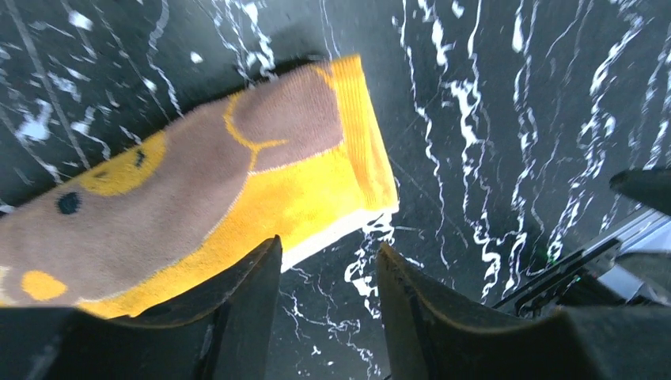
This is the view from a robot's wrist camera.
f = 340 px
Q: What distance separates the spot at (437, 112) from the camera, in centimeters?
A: 25.4 cm
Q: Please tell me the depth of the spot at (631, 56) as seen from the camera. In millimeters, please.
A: 316 mm
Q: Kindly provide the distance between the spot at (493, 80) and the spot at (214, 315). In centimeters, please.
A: 27.0 cm
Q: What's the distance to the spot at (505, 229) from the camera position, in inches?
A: 14.7 in
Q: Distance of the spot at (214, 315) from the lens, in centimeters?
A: 6.3 cm
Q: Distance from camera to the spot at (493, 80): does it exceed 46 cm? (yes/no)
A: no
